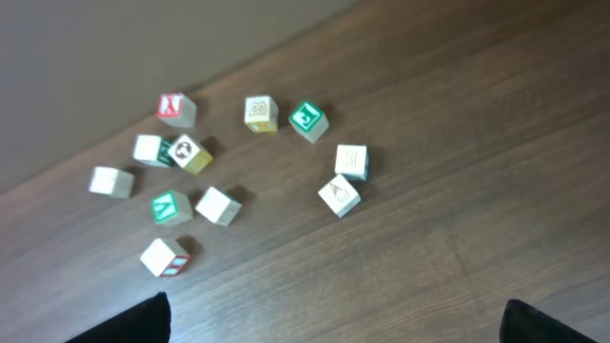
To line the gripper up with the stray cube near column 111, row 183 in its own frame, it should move 10.3 in left and 3.4 in down.
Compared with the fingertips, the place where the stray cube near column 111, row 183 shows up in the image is higher.
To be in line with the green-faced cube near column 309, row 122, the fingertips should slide 1.2 in left.
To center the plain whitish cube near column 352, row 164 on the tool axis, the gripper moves 0.6 in right and 2.0 in down.
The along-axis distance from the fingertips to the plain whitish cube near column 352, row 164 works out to 10.2 in.
